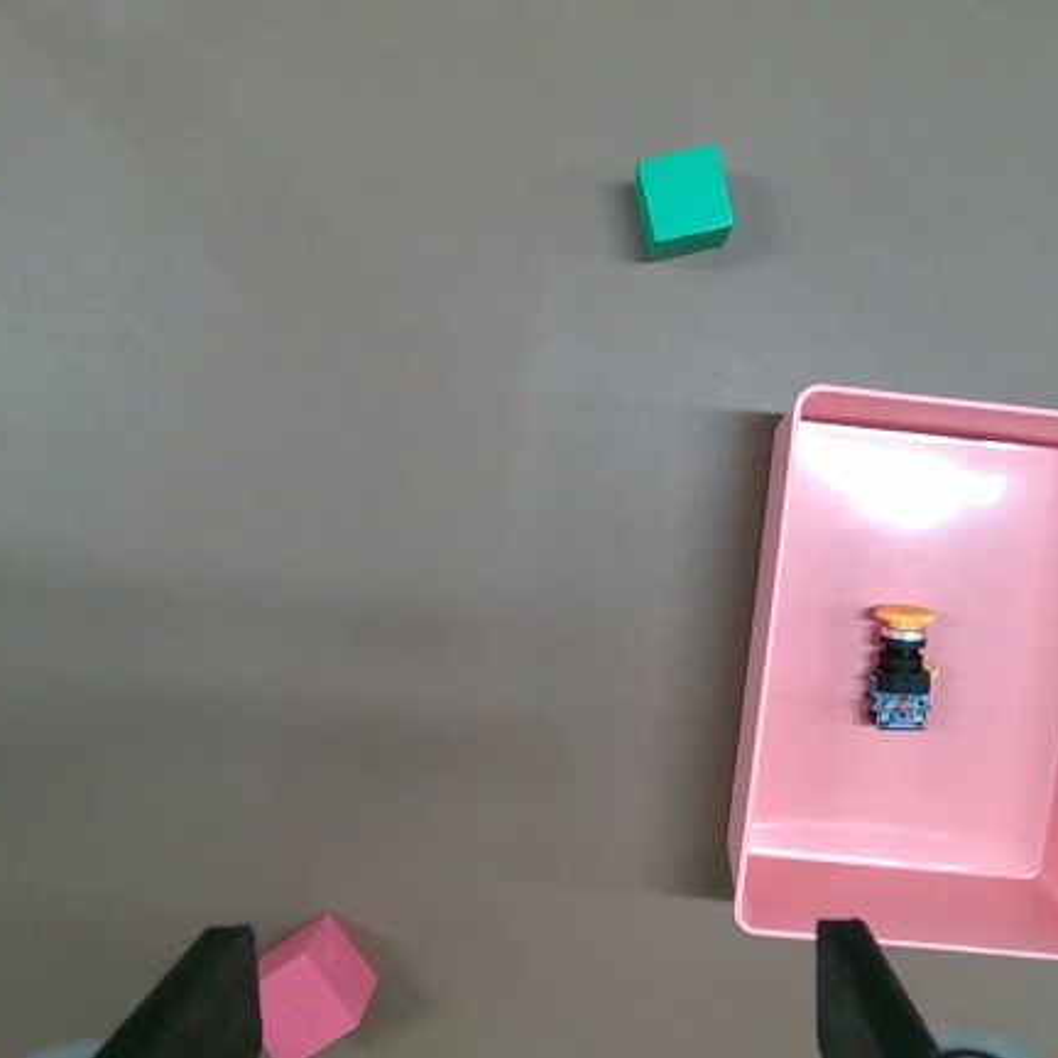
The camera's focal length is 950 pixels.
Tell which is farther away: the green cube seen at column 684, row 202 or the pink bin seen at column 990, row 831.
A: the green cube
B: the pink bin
B: the pink bin
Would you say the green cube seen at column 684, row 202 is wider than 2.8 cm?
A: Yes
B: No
A: Yes
